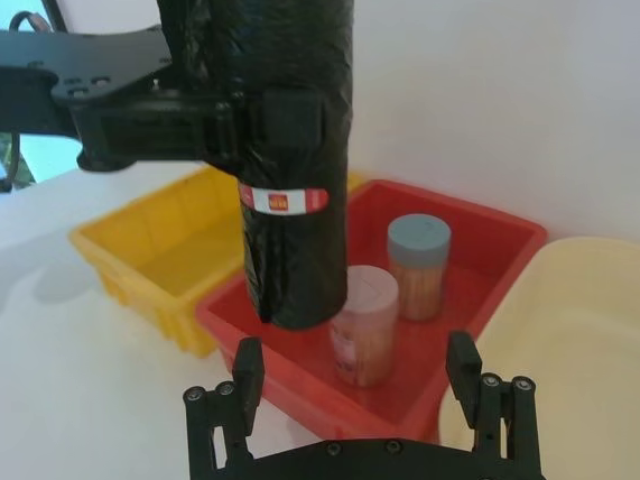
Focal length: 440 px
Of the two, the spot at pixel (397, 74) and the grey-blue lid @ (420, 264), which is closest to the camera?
the grey-blue lid @ (420, 264)
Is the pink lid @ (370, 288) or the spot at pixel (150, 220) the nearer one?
the pink lid @ (370, 288)
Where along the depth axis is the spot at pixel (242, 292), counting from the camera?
approx. 35.3cm
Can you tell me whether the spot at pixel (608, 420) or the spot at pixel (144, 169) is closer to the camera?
the spot at pixel (608, 420)
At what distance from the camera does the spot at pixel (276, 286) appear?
approx. 19.1cm
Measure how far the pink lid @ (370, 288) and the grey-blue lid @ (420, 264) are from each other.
approx. 6.3cm
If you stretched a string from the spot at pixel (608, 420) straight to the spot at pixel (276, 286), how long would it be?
approx. 26.5cm
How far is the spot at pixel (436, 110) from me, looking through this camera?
approx. 41.2cm
